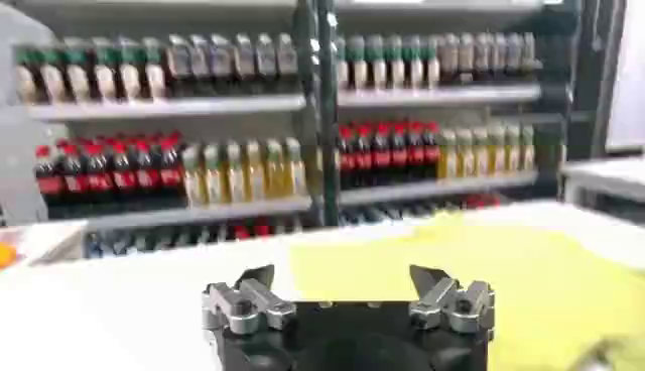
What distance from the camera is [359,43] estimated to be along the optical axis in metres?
0.988

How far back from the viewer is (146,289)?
0.451 meters

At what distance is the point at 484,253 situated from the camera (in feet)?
1.592

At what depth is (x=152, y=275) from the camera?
0.484m

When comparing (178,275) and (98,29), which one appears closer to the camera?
(178,275)

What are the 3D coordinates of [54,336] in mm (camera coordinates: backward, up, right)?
(-373, -166, -304)

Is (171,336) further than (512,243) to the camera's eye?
No

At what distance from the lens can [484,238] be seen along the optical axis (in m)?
0.529

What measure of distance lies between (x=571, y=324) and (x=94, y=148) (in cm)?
103.8

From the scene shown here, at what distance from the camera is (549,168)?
1.302 meters

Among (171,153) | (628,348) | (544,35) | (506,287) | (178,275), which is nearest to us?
(628,348)

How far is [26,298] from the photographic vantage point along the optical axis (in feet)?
1.470

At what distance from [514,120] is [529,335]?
126.8 cm

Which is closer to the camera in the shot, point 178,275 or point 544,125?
point 178,275

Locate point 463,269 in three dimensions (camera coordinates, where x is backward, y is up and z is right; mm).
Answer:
(-448, -108, 189)

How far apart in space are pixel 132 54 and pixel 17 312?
676 mm

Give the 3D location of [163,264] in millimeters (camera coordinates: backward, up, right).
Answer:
(-513, -116, -248)

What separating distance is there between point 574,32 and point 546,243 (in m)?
1.132

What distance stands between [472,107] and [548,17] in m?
0.449

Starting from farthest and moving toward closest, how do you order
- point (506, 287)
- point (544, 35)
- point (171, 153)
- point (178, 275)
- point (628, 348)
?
point (544, 35) → point (171, 153) → point (178, 275) → point (506, 287) → point (628, 348)

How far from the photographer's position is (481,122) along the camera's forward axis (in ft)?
4.423

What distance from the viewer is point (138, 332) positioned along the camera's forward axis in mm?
372

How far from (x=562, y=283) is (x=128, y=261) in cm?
61.9
